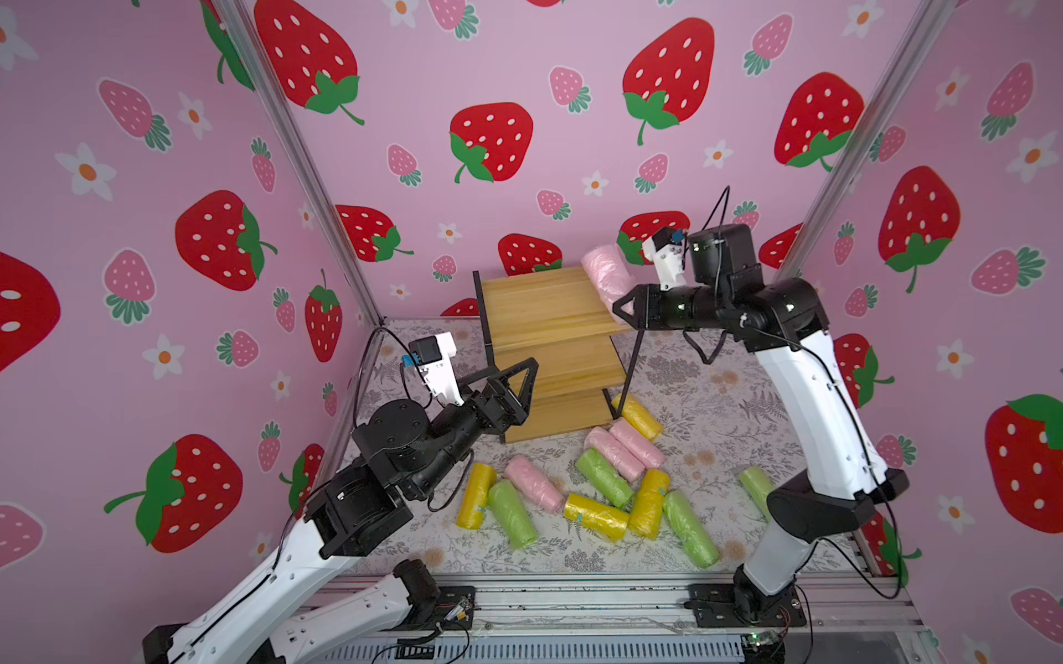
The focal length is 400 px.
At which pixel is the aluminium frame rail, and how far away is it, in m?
(519, 619), 0.746 m
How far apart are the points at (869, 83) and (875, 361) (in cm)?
55.0
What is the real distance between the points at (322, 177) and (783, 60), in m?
0.986
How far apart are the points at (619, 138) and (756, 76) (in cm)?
27.6
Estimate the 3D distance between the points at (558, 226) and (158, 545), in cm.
95.2
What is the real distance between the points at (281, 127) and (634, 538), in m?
1.102
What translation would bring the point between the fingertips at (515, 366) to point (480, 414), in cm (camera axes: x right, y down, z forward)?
-3.5, 5.6, -8.3
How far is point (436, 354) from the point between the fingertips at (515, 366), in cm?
12.2
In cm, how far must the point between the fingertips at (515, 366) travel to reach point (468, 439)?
12.8
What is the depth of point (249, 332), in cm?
74.0
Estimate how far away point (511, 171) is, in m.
0.929
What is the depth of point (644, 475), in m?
0.888
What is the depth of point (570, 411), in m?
1.004
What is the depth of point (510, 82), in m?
0.803
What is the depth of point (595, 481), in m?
0.880
